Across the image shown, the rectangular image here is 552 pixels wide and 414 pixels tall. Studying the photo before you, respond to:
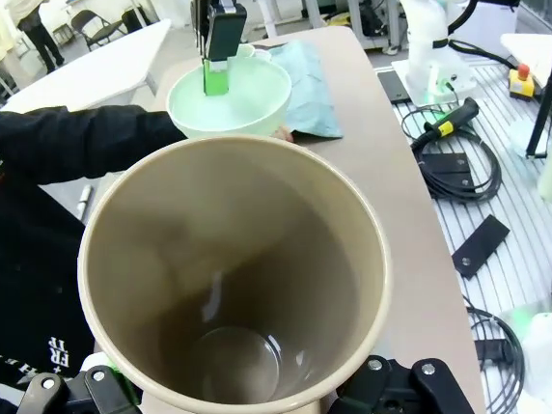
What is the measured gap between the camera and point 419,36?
789 mm

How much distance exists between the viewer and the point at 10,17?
3151 mm

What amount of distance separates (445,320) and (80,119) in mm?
617

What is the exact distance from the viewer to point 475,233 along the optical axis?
0.63 m

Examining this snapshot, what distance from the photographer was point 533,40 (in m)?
0.89

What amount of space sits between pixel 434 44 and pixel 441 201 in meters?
0.42

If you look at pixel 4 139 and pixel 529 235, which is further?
pixel 529 235

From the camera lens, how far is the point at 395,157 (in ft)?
2.02

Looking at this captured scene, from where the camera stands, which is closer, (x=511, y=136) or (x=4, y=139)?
(x=4, y=139)

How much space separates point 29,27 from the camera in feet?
11.18

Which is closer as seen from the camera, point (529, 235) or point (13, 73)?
point (529, 235)

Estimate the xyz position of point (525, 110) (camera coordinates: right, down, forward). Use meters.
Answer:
(0.716, -0.280, 0.798)

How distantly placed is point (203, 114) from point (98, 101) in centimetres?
99.8

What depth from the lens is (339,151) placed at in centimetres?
65.6

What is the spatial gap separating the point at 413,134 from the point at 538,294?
49.5 cm

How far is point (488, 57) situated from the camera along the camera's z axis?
2.954ft

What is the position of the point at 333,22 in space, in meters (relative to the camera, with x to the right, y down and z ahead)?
(0.433, -1.360, 2.322)

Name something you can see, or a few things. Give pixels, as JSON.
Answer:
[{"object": "tan cup", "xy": [234, 274]}]
